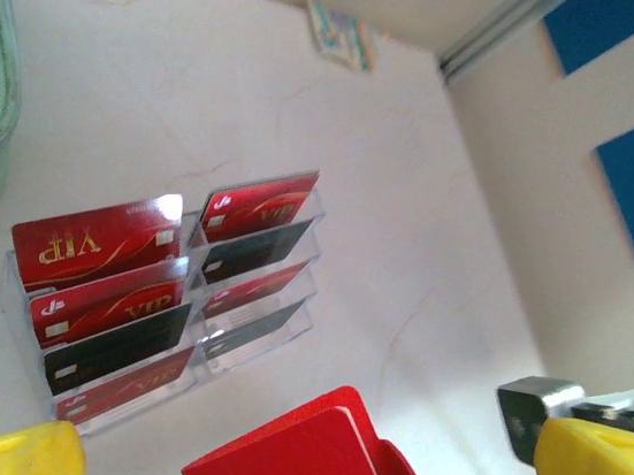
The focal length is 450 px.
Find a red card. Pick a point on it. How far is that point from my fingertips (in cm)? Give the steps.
Where the fingertips would meet: pixel (308, 443), depth ≈ 9.4 cm
Red card: pixel (63, 252), depth ≈ 22.3 cm
Forward = object depth − fingertip depth = 22.3 − 9.4 = 12.9 cm
Right of the fingertips ≈ -11.9 cm
Down from the fingertips ≈ -4.6 cm
Distance = √(forward² + right² + down²) = √(12.9² + (-11.9)² + (-4.6)²) = 18.1 cm
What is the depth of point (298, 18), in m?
0.539
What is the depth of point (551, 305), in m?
0.670
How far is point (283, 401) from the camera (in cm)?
37.4
